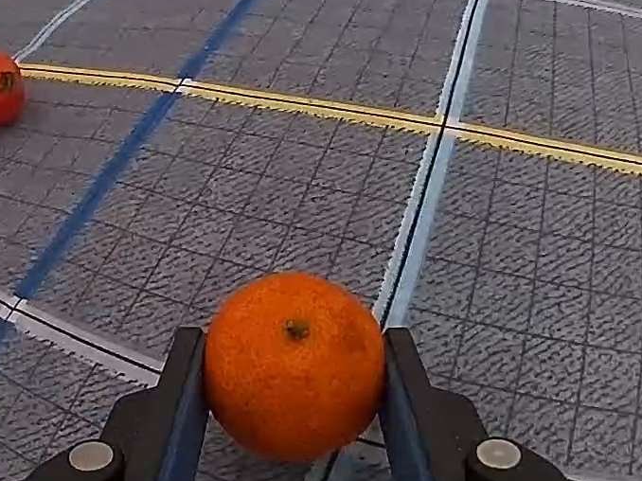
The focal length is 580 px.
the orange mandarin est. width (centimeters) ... 3.3
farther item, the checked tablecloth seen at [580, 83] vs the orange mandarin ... checked tablecloth
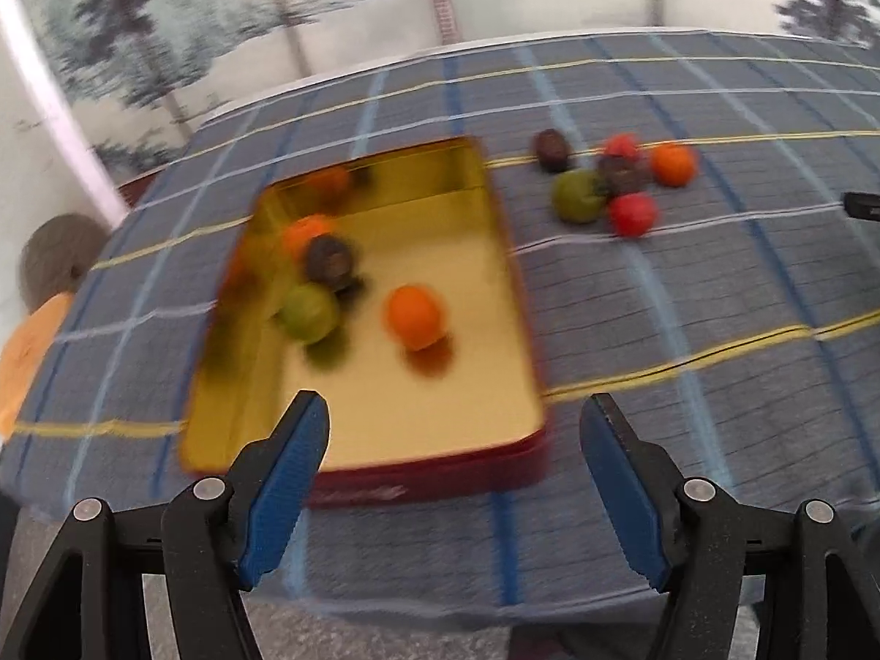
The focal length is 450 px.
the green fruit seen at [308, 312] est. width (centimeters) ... 3.7
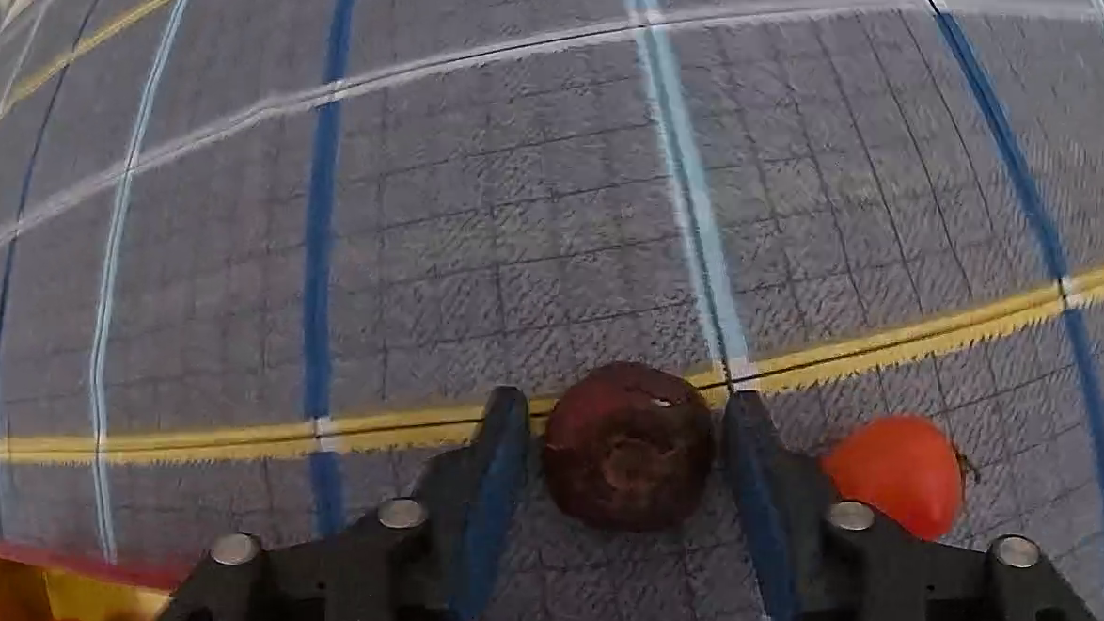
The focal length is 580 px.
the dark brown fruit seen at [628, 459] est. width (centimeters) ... 3.3
